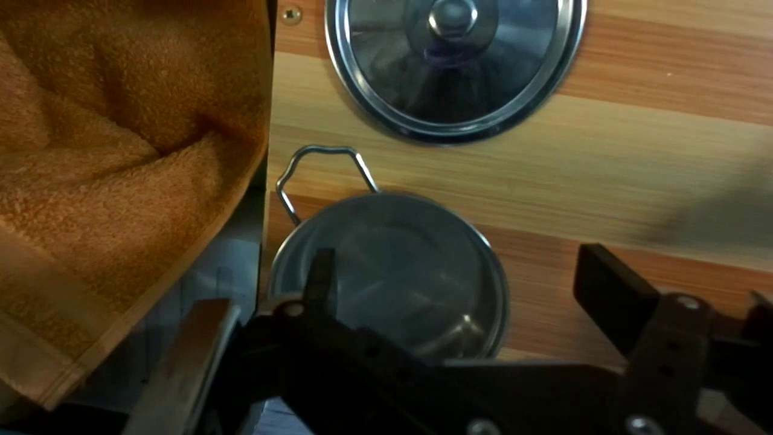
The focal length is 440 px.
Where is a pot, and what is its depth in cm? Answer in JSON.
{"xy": [420, 273], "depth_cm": 20.0}
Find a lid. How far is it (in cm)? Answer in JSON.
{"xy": [452, 65], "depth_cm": 17.5}
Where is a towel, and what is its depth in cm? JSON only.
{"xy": [135, 76], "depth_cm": 23.2}
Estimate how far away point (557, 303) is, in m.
0.202
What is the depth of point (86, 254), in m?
0.191
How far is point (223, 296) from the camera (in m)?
0.223
